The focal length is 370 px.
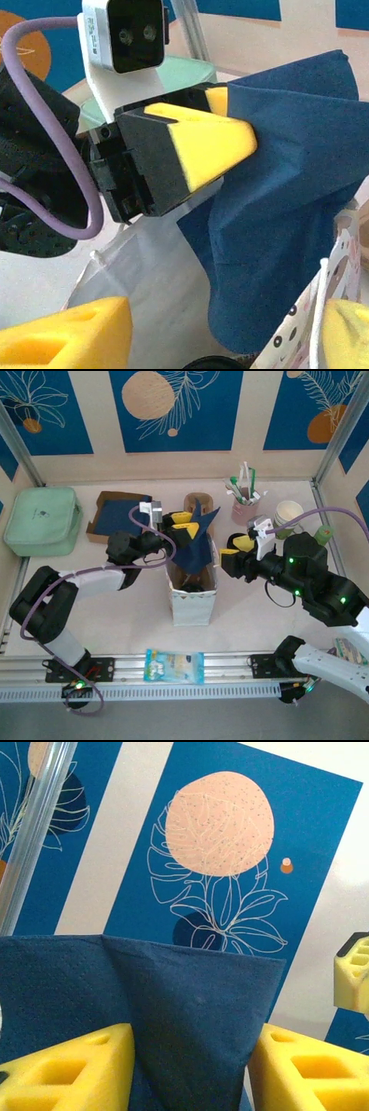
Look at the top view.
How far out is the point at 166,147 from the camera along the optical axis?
0.178 metres

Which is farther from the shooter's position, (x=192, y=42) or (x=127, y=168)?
(x=192, y=42)

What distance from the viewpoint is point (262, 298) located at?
231mm

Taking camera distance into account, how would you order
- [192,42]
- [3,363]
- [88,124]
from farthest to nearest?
[192,42] → [88,124] → [3,363]

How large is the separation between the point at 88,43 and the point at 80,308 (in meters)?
0.176

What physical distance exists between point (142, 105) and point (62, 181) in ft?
0.388

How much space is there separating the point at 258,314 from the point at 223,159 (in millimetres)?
120

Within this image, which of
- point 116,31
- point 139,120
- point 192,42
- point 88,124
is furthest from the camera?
point 192,42

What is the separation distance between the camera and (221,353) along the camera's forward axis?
404 millimetres

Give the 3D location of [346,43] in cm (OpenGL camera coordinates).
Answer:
(30.5, 26.7, -66.1)

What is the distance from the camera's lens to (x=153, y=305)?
297mm

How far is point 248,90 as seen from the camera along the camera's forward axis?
0.537 feet

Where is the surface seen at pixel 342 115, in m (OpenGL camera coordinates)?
(0.069, 0.031, -0.154)

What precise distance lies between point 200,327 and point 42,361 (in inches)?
12.10

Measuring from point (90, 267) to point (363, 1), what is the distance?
62.1cm

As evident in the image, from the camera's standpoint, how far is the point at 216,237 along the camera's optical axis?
203 mm

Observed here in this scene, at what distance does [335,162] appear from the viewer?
0.169m

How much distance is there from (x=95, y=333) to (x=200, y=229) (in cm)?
17.3

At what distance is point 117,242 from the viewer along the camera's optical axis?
24.9 centimetres

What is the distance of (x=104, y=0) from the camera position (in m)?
0.202

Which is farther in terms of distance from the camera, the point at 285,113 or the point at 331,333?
the point at 285,113

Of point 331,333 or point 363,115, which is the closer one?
point 331,333

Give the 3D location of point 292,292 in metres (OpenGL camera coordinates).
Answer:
(0.072, -0.072, -0.239)
